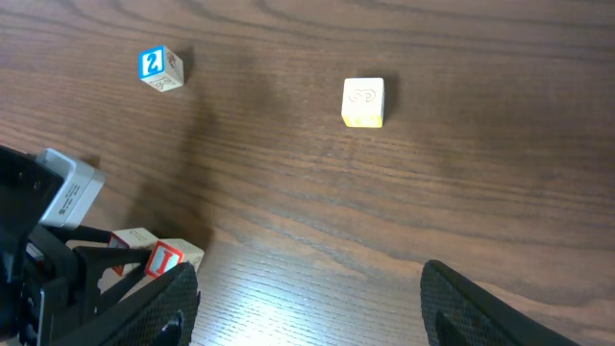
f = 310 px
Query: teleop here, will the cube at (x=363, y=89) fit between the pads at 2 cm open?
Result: no
